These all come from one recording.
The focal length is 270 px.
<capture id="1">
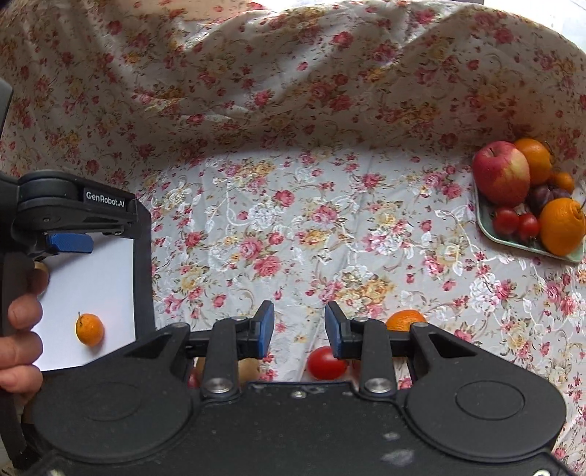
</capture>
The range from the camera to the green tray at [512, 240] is 25.0 centimetres.
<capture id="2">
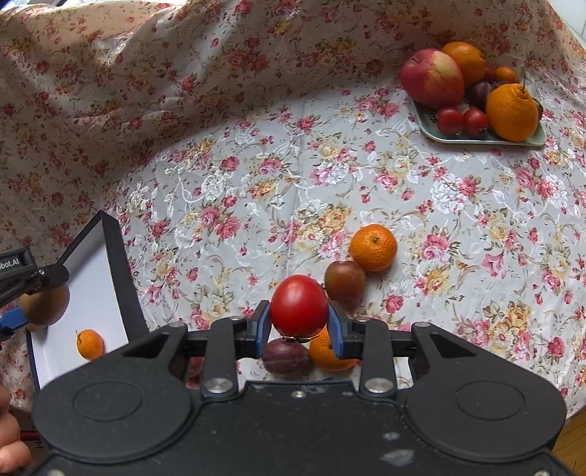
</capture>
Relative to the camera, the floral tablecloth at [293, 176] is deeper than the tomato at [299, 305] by 17.5 centimetres.
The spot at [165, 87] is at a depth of 31.8 centimetres.
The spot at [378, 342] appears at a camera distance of 7.7 centimetres.
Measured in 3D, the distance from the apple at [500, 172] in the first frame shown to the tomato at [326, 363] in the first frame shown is 25.9 centimetres.
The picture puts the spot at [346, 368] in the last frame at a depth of 19.8 centimetres.
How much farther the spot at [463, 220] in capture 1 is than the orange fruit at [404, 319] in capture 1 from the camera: 6.2 centimetres.
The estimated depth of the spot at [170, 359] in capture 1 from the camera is 6.5 centimetres.
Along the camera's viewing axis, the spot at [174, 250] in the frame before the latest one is 31.8 centimetres out.
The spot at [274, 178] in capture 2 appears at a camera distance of 29.9 centimetres.
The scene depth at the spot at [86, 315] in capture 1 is 25.5 centimetres.
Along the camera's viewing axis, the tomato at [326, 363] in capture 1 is 20.9 centimetres out.
